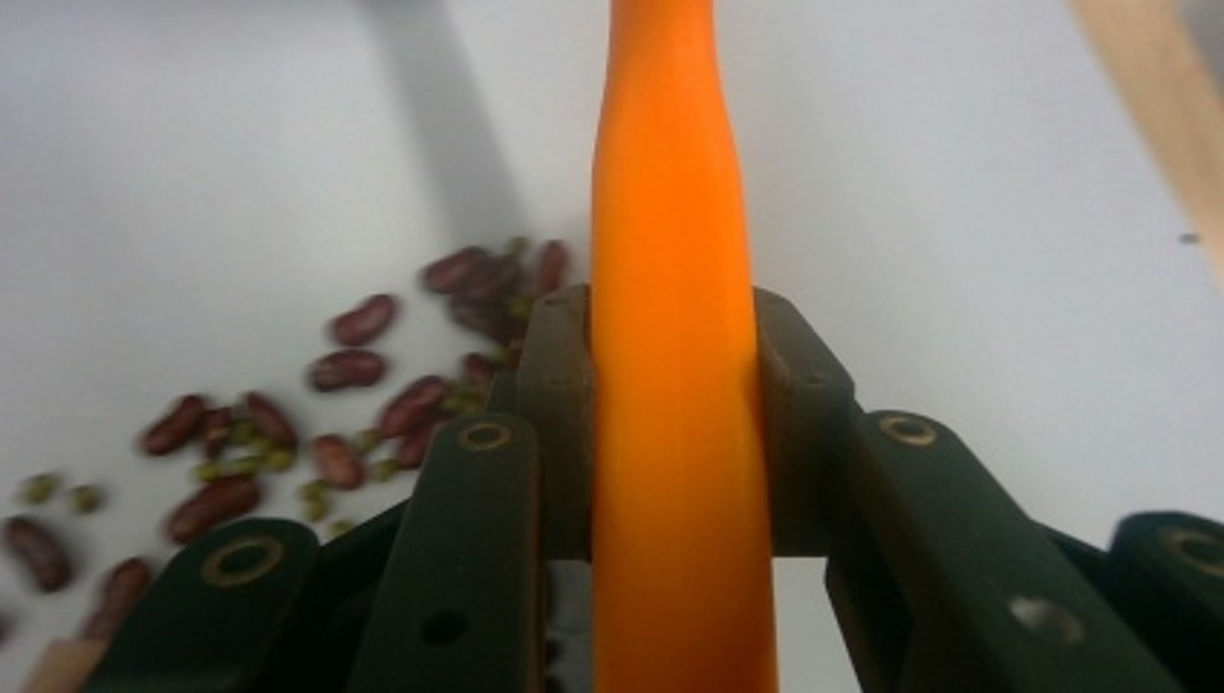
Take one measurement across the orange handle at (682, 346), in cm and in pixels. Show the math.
True size ≈ 2.0 cm
Opposite edges: (594, 348), (755, 345)
Apparent size = sqrt((755 - 594)^2 + (348 - 345)^2) = 161 px
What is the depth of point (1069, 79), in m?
0.22
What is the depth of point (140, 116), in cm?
13.3
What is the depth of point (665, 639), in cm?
6.8
